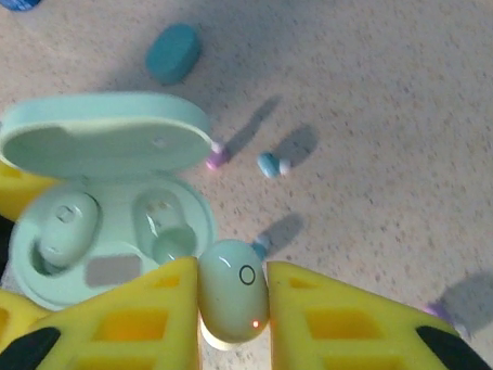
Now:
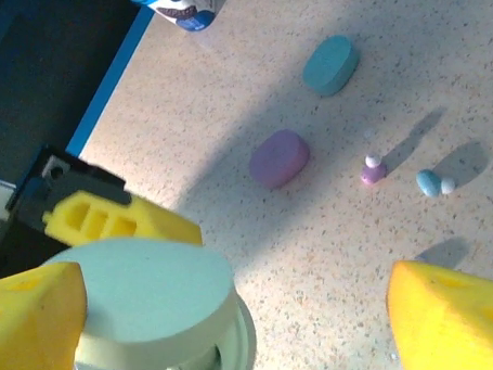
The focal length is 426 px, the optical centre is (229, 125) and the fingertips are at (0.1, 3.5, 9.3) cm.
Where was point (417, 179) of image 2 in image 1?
[258, 162]
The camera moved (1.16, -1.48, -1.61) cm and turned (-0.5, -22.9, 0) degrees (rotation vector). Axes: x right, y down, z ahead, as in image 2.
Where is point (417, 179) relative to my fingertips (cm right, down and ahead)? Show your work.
Same point in image 1: (258, 162)
Lens distortion: small
Without the rotation = (258, 162) rotated by (0.5, 22.9, 0) degrees = (444, 162)
Parallax in x = 444 - 417 = 27 px
Pixels from centre = 444 - 229 = 215 px
Depth = (focal length · move right - pixels from centre · move ahead) / parallax = (426 · 1.16 - 215 · (-1.61)) / 27 = (494.16 - (-346.15)) / 27 = 840.31 / 27 = 31.1 cm
Right of the camera ≈ 13.9 cm
Down from the camera ≈ 3.9 cm
From the fingertips = (right, down, depth) - fingertips = (13.9, 3.9, 31.1) - (0.1, 3.5, 9.3) = (13.8, 0.4, 21.8) cm
Between the fingers? no
